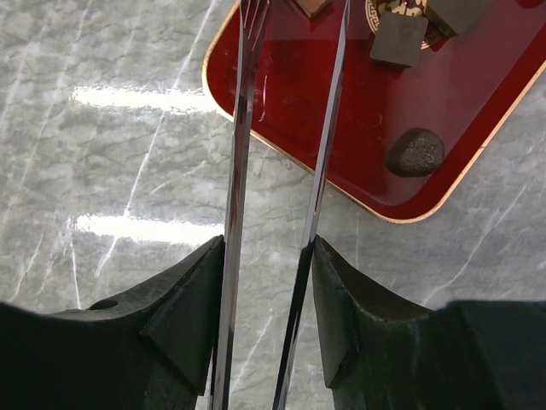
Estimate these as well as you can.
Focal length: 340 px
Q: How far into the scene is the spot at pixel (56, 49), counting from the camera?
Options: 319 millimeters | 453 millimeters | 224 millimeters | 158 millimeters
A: 224 millimeters
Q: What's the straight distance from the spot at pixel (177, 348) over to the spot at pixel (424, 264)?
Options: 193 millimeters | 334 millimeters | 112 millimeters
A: 193 millimeters
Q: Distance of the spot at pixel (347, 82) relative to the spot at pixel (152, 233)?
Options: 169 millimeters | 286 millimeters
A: 169 millimeters
